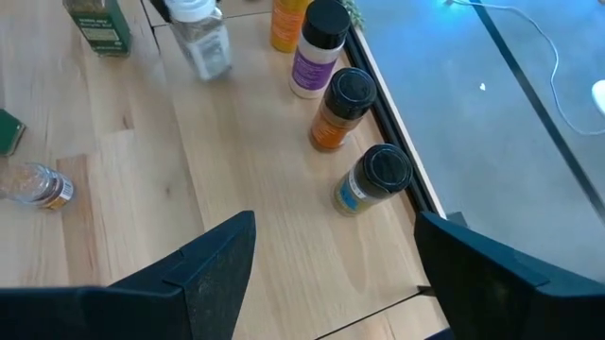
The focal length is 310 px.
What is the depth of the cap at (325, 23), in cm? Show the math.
Real size ≈ 4.1 cm
Edge pixels: (305, 17), (346, 30)
Size in the image = √((346 − 305)² + (30 − 17)²) = 43 px
Distance = focal length × real size ÷ size in the image = 310 × 4.1 ÷ 43 = 29.6 cm
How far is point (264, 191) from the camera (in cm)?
33.7
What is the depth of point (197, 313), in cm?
6.4
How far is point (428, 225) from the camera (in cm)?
9.5
